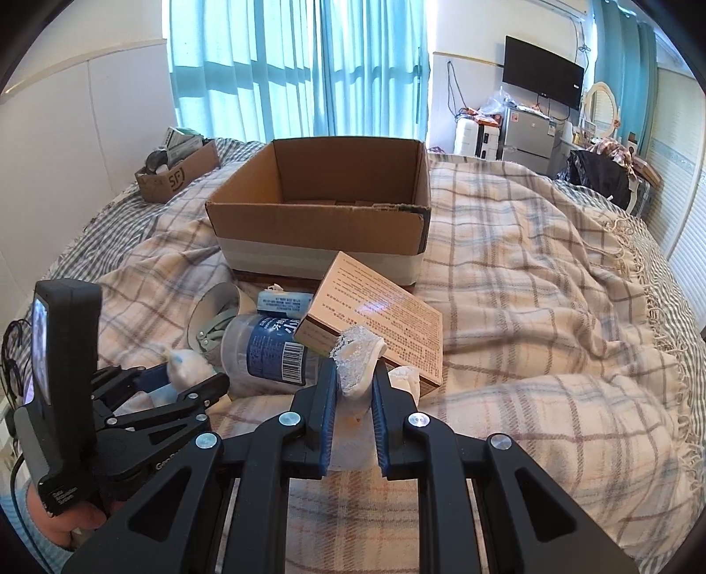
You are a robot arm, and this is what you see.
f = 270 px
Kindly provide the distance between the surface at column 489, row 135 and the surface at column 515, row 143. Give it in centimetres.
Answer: They're about 21.4 centimetres apart.
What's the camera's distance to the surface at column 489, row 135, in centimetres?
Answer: About 144.1 centimetres.
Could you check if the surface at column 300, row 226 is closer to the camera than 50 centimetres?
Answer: yes
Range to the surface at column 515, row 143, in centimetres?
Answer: It's roughly 143.4 centimetres from the lens.
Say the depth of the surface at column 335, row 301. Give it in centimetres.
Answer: The depth is 17.4 centimetres.
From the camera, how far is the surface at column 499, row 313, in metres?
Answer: 0.224 metres.
